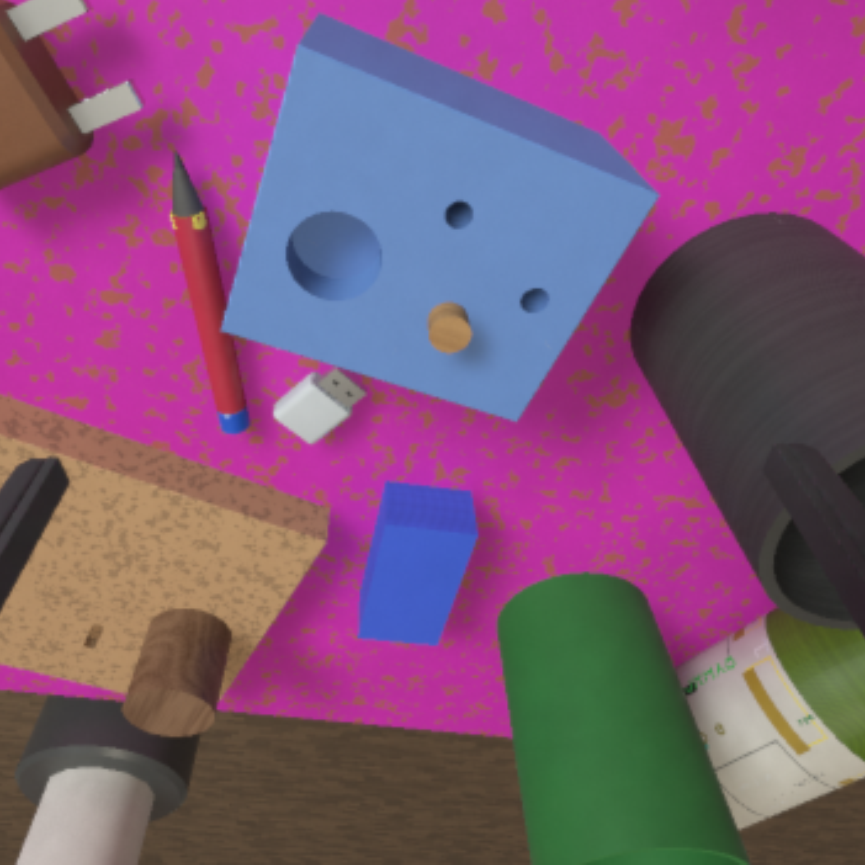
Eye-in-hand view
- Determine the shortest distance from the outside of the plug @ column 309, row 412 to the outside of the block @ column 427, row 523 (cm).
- About 4 centimeters.
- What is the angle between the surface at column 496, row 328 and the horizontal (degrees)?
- About 0°.
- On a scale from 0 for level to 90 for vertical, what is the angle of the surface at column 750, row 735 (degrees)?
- About 56°.
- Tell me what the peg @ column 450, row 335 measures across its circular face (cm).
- About 1 centimeter.
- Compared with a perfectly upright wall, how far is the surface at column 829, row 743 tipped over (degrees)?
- About 58°.
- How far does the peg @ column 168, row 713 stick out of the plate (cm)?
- About 3 centimeters.
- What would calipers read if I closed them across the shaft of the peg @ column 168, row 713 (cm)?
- About 3 centimeters.
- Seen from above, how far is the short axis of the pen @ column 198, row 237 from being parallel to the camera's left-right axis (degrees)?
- About 4°.
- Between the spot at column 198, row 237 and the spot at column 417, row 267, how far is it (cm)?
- About 7 centimeters.
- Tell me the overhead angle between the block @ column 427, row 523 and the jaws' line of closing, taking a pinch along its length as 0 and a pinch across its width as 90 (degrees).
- About 78°.
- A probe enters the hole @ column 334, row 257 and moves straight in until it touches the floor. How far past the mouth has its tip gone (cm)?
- About 1 centimeter.
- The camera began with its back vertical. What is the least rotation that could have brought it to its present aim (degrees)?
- About 50°.
